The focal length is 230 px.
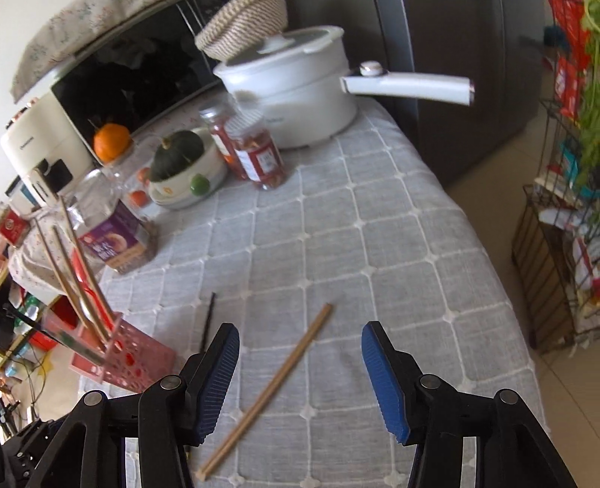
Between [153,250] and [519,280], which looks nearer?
[153,250]

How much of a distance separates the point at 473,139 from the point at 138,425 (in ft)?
2.89

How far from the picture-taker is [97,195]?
0.32m

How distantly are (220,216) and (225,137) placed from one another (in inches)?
5.00

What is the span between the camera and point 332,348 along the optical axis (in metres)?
0.26

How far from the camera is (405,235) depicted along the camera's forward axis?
12.23 inches

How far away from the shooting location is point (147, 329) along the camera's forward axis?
1.112ft

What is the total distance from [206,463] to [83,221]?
37.1 cm

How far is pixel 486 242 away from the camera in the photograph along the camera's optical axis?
58.7cm

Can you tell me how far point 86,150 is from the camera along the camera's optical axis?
560 mm

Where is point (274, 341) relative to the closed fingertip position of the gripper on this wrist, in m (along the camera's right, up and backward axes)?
(-0.030, -0.057, -0.154)

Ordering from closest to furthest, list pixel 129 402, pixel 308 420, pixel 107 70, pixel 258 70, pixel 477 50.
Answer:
1. pixel 129 402
2. pixel 308 420
3. pixel 258 70
4. pixel 107 70
5. pixel 477 50

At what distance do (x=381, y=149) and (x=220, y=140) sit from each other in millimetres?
257

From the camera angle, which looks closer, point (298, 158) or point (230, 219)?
point (230, 219)

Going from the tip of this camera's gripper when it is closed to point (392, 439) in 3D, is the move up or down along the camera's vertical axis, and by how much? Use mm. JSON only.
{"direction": "down", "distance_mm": 122}

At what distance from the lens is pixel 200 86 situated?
0.55m

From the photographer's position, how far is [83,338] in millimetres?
233

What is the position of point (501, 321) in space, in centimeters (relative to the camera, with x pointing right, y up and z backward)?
(19.6, -6.8, -21.4)

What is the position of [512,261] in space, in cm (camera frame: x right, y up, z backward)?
(51.4, -2.3, -53.3)

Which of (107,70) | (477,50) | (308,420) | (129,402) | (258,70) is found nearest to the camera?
(129,402)

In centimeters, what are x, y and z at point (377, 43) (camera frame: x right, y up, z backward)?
(15.5, 42.7, -43.3)

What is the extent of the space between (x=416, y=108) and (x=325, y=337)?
0.49m

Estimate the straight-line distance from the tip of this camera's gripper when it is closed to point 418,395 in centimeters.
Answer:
6.7

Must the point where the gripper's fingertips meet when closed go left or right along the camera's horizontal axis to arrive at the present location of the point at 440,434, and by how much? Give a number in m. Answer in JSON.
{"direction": "right", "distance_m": 0.035}

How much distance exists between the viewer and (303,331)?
28.0 cm

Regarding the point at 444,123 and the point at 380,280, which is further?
the point at 444,123

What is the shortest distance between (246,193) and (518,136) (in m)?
1.08
